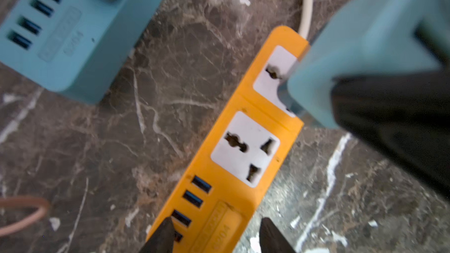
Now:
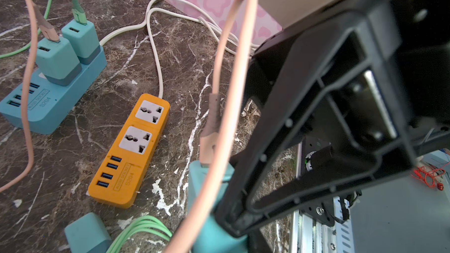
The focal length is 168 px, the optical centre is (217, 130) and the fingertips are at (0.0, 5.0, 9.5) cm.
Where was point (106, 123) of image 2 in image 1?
[186, 96]
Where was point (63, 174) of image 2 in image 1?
[114, 189]
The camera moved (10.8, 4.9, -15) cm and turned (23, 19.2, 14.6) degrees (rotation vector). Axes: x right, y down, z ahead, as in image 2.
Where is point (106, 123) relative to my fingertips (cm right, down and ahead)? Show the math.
Same point in image 1: (186, 96)
Lens distortion: small
Corrected for the turn = (186, 96) rotated by (-23, -19.2, -14.6) degrees = (121, 183)
Disparity in y = 183 - 123 = 60 px
Pixels from centre = 183 - 130 = 53 px
Depth = (focal length · move down - pixels from centre · move ahead) / disparity = (168 · 4.9 - 53 · (-15)) / 60 = (823.2 - (-795)) / 60 = 1618.2 / 60 = 27.0 cm
Right of the camera = (x - centre x) · depth / focal length = (106 - 217) · 27.0 / 168 = -17.8 cm
Down from the camera = (y - centre y) · depth / focal length = (123 - 130) · 27.0 / 168 = -1.1 cm
Offset = (right, down, depth) - fingertips = (-17.8, -1.1, 27.0) - (0.0, 5.0, 9.5) = (-17.8, -6.1, 17.5) cm
Would the fingertips close on that exact spot? no
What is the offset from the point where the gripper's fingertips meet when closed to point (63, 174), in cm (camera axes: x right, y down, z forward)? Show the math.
Same point in image 1: (114, 189)
Lens distortion: small
Corrected for the turn = (114, 189) rotated by (-23, -19.2, -14.6) degrees = (-14, 400)
Disparity in y = 400 - 174 = 226 px
Pixels from centre = 400 - 130 = 270 px
Depth = (focal length · move down - pixels from centre · move ahead) / disparity = (168 · 4.9 - 270 · (-15)) / 226 = (823.2 - (-4050)) / 226 = 4873.2 / 226 = 21.6 cm
Right of the camera ≈ -19.8 cm
Down from the camera ≈ 5.3 cm
Offset = (right, down, depth) - fingertips = (-19.8, 5.3, 21.6) - (0.0, 5.0, 9.5) = (-19.8, 0.3, 12.1) cm
Would the fingertips close on that exact spot? no
